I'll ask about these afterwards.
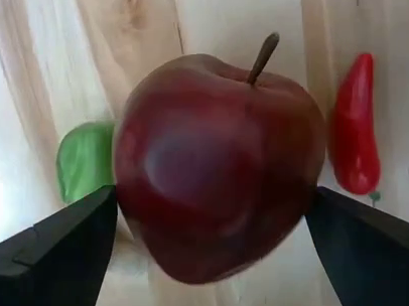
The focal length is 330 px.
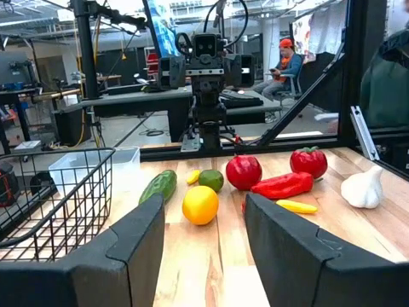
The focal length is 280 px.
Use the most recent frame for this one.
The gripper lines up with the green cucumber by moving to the left.
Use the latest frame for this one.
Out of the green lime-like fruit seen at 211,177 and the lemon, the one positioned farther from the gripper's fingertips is the green lime-like fruit.
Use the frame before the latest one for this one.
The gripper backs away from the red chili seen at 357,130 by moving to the left.
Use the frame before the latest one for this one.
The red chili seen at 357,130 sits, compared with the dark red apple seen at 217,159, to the right in the photo.
